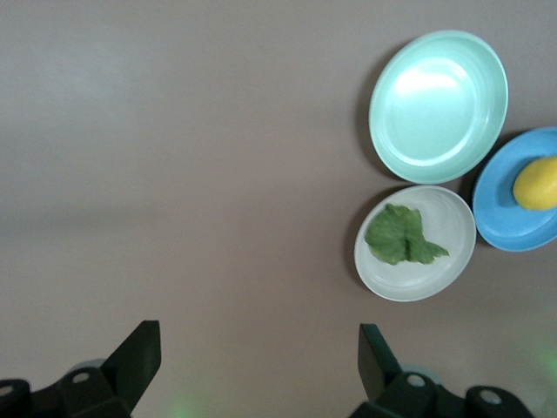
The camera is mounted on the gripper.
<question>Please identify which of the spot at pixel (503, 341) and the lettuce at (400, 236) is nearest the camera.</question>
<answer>The lettuce at (400, 236)</answer>
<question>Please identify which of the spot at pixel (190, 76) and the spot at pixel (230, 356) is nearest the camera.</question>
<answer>The spot at pixel (190, 76)</answer>
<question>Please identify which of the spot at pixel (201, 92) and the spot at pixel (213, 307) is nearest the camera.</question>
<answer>The spot at pixel (201, 92)</answer>
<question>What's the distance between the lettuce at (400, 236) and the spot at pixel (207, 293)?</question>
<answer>315mm</answer>
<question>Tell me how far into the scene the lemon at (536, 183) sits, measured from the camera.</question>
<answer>489mm</answer>
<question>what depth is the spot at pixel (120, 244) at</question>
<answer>492mm</answer>
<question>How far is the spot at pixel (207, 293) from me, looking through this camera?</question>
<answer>536mm</answer>
